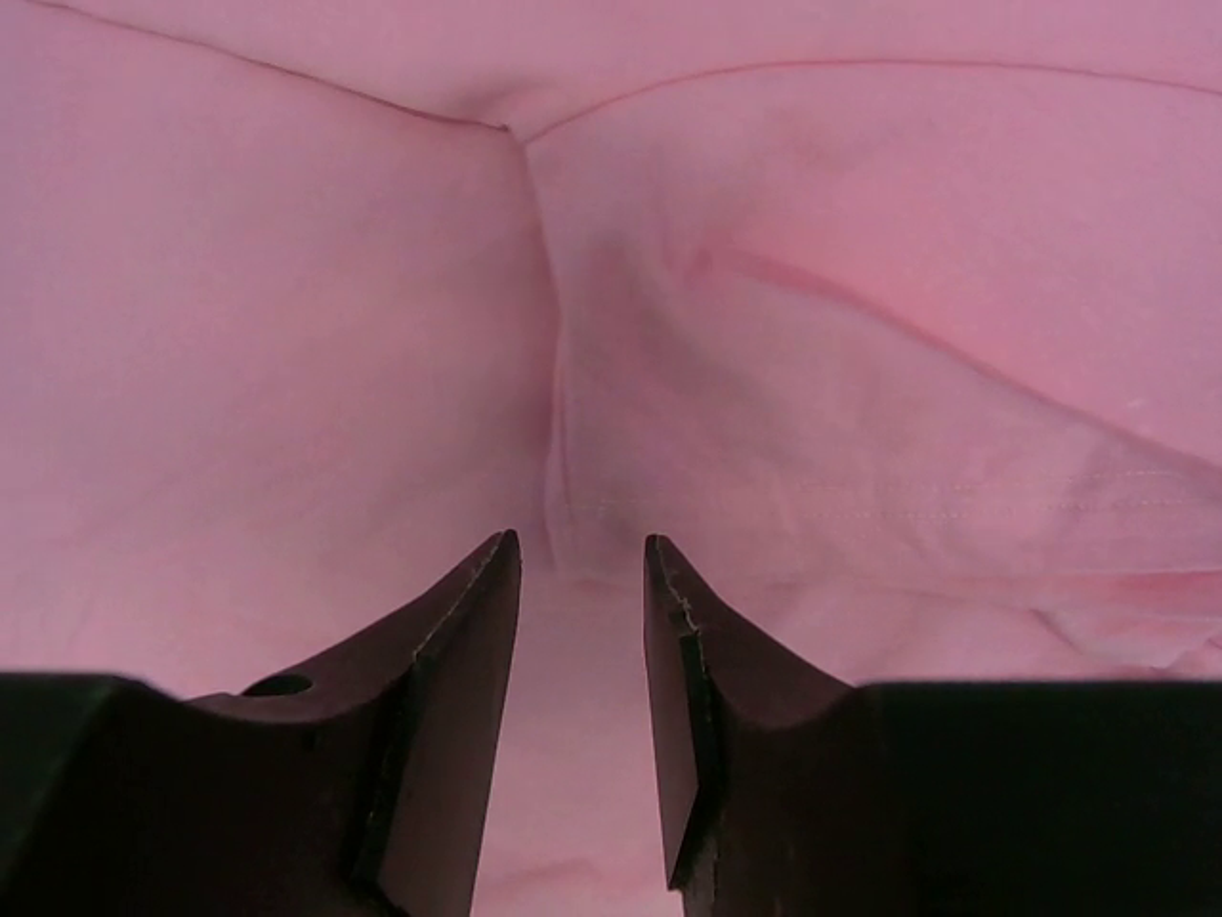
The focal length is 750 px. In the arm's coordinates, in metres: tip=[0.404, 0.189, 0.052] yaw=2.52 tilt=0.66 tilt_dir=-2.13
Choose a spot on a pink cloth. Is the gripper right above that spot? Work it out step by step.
Pink cloth: at (825, 291)
Spot straight below the gripper: (591, 507)
Error right in the picture: about 0.052 m
Error up in the picture: about 0.052 m
Picture right, in the arm's axes = (cos(yaw), sin(yaw)) = (cos(2.52), sin(2.52)) = (-0.813, 0.582)
Picture up, in the arm's axes = (-sin(yaw), cos(yaw)) = (-0.582, -0.813)
Move = error right * picture right + error up * picture up = 0.052 * (-0.813, 0.582) + 0.052 * (-0.582, -0.813) = (-0.073, -0.012) m
Goal = tip + move = (0.404, 0.189) + (-0.073, -0.012) = (0.331, 0.177) m
Length of the move = sqrt((-0.073)^2 + (-0.012)^2) = 0.074 m
Lined up (within 0.02 m)? 0.074 >= 0.02, so no
